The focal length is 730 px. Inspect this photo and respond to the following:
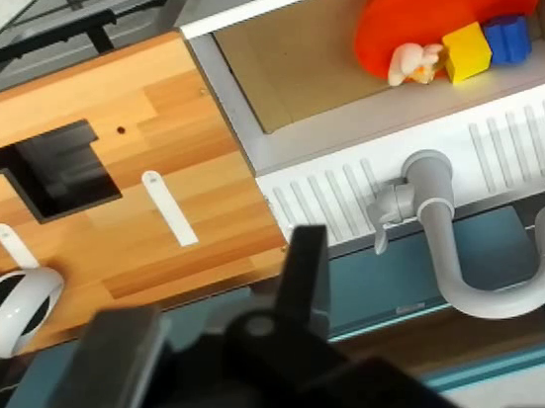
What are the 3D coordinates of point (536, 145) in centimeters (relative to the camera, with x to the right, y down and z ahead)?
(26.1, -5.8, 68.7)

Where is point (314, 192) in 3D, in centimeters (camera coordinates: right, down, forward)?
(4.3, -1.2, 74.5)

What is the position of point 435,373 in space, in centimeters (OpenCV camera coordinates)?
(14.0, 14.7, 61.7)

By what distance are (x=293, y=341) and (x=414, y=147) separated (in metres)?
0.613

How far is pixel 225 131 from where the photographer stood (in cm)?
71.6

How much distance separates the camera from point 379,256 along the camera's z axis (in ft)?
2.387

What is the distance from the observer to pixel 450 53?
701mm

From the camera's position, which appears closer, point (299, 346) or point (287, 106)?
point (299, 346)

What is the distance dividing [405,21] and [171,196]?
0.958 ft

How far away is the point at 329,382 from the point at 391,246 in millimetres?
650

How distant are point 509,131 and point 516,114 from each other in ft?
0.066

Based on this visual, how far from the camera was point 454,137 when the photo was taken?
0.692 metres

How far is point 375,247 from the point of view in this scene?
0.739 metres

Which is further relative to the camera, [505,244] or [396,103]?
[396,103]

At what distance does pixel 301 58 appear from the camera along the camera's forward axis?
0.747 metres

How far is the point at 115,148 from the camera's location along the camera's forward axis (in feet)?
2.422

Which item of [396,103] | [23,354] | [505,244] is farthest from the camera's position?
[23,354]

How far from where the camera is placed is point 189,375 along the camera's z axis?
11.5 cm

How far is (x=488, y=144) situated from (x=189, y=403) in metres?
0.625

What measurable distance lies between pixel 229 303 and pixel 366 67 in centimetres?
28.7

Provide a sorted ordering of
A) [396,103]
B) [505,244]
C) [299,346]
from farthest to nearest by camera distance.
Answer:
[396,103]
[505,244]
[299,346]

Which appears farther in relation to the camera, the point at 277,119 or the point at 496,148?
the point at 277,119

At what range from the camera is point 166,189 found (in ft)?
2.485
